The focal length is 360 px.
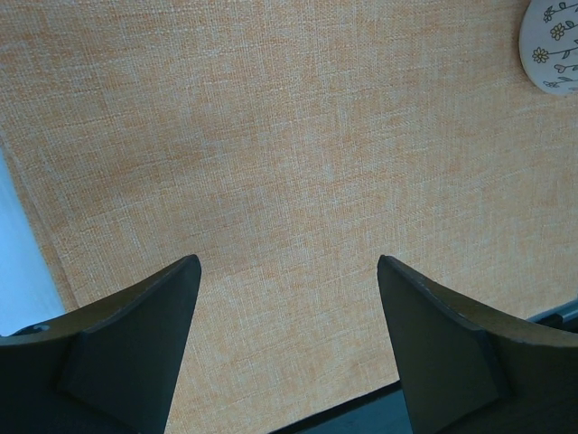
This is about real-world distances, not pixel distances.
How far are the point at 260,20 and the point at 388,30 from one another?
0.287 ft

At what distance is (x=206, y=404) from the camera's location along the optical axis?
0.261m

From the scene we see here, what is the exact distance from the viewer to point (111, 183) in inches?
7.75

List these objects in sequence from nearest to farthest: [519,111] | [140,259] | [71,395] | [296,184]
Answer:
[71,395] < [140,259] < [296,184] < [519,111]

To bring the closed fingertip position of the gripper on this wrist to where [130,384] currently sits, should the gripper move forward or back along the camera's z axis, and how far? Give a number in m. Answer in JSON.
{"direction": "back", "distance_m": 0.062}

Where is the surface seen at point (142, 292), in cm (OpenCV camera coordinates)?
(-4.3, 2.0, 10.0)

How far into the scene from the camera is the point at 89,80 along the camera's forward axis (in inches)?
6.91

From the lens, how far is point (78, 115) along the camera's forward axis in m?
0.179

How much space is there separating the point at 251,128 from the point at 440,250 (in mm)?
194

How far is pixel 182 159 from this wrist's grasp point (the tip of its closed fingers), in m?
0.103

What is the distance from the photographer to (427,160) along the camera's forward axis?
0.898 feet

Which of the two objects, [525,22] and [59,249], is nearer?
[59,249]

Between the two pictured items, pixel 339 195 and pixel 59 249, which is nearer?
pixel 59 249

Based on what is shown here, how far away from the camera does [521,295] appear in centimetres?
35.5

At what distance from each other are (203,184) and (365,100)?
0.401ft

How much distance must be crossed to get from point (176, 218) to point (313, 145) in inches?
3.96

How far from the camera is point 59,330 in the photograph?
72mm

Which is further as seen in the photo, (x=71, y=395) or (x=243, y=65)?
(x=243, y=65)

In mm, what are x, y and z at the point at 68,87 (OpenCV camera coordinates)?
(-110, -66, 172)

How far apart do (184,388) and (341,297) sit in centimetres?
13.4

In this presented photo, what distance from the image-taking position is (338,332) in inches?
11.44

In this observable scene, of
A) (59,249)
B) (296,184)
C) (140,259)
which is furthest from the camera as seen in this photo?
(296,184)

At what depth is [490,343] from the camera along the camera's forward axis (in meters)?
0.066

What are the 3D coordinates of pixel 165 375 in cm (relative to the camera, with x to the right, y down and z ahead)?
(-4.0, 4.8, 11.2)

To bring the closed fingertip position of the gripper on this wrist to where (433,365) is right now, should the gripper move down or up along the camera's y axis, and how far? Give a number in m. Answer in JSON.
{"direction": "down", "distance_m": 0.020}

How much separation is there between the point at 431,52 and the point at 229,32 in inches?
5.62

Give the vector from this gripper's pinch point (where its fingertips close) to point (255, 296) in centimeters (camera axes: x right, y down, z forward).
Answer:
(-2.5, 3.6, 10.6)
